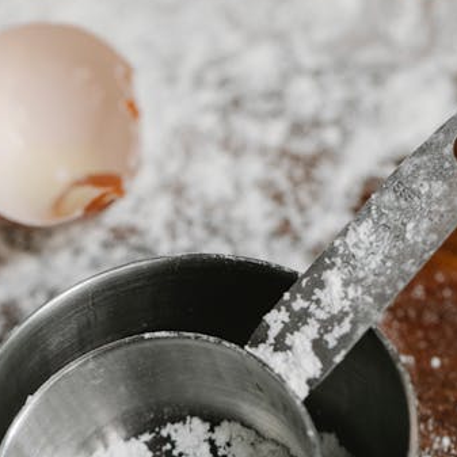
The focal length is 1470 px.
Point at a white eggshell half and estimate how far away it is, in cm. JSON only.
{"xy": [42, 124], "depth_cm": 34.1}
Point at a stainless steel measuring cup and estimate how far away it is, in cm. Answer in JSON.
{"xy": [274, 347], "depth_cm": 26.9}
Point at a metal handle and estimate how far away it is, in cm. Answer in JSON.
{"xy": [379, 251], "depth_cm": 26.7}
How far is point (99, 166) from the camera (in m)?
0.34
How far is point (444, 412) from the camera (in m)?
0.30
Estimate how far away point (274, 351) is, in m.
0.27
